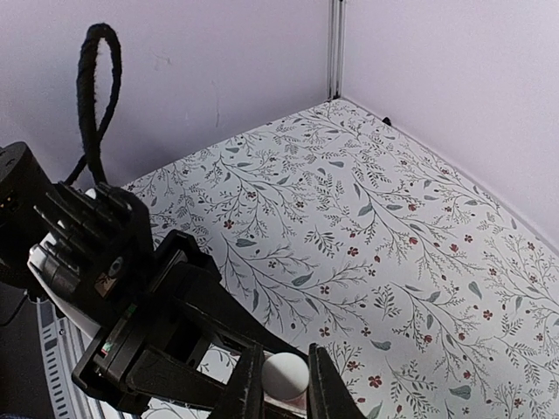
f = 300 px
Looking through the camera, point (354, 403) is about 6.1 cm away.
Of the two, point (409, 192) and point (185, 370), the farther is point (409, 192).
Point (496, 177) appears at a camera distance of 50.0 cm.
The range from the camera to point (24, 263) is 11.9 cm.
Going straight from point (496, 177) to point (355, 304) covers 40.8 cm.
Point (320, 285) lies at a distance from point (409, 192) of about 25.6 cm.
